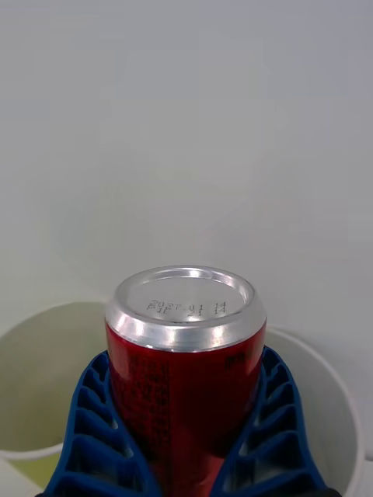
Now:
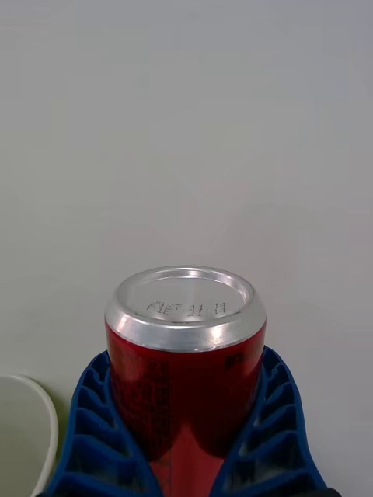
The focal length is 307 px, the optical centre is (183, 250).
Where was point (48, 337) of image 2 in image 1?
[131, 272]
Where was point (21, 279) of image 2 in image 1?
[109, 229]
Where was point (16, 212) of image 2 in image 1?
[104, 177]
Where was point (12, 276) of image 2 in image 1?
[102, 227]
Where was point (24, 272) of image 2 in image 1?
[111, 223]
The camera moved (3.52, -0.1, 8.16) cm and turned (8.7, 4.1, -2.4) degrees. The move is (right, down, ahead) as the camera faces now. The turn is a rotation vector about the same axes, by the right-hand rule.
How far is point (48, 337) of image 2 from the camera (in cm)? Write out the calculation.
Match in image 1: (131, 272)
Lens distortion: small
Without the rotation = (131, 272) rotated by (-8.7, -4.1, 2.4) degrees = (105, 318)
Parallax in x = 105 - 48 = 57 px
Pixels from centre = 105 - 183 = -78 px
Depth = (focal length * move right - pixels from centre * move ahead) / parallax = (307 * 3.52 - (-78) * 8.16) / 57 = (1080.64 - (-636.48)) / 57 = 1717.12 / 57 = 30.1 cm
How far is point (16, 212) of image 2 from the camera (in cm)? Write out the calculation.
Match in image 1: (104, 177)
Lens distortion: small
Without the rotation = (104, 177) rotated by (-8.7, -4.1, 2.4) degrees = (85, 220)
Parallax in x = 85 - 16 = 69 px
Pixels from centre = 85 - 183 = -98 px
Depth = (focal length * move right - pixels from centre * move ahead) / parallax = (307 * 3.52 - (-98) * 8.16) / 69 = (1080.64 - (-799.68)) / 69 = 1880.32 / 69 = 27.3 cm
